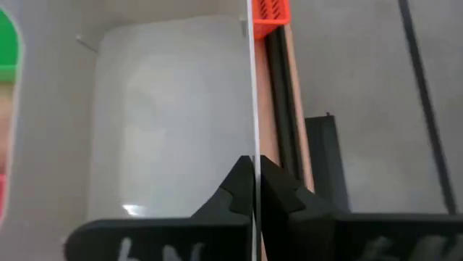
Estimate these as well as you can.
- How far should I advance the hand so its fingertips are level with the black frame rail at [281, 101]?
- 14.7 centimeters
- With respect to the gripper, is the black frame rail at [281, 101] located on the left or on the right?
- right
